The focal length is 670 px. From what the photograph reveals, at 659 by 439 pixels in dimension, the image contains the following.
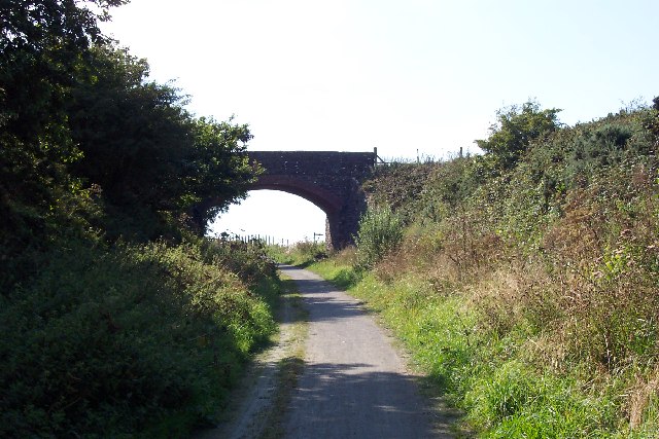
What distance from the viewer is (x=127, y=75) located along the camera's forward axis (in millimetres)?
18656

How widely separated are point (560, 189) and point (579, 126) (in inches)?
148

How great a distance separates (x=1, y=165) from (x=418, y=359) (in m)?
7.32

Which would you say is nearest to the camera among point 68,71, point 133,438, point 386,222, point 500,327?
point 133,438

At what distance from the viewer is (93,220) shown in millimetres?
15008

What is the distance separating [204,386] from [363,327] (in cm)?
663

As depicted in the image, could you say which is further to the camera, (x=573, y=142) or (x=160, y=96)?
(x=160, y=96)

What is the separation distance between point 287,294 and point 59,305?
1456cm

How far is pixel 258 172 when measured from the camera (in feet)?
94.7

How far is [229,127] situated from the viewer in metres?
28.1

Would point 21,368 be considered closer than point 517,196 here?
Yes

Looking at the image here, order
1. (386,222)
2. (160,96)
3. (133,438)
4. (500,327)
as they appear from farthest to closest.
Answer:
1. (386,222)
2. (160,96)
3. (500,327)
4. (133,438)

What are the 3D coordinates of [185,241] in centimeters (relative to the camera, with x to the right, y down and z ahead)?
(-425, 64, 1980)

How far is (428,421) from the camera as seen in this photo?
737 centimetres

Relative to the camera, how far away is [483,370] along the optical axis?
8.32m

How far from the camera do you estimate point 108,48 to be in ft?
62.1

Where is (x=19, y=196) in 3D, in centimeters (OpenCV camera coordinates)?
(-521, -38, 1122)

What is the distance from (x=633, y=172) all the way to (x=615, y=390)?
6.24 metres

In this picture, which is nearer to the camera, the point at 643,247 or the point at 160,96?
the point at 643,247

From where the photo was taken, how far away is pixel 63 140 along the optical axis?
11.9m

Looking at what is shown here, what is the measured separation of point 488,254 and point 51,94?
855cm

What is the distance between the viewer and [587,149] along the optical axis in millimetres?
13883

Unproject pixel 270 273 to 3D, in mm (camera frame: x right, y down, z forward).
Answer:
(-2267, 2089, 25609)
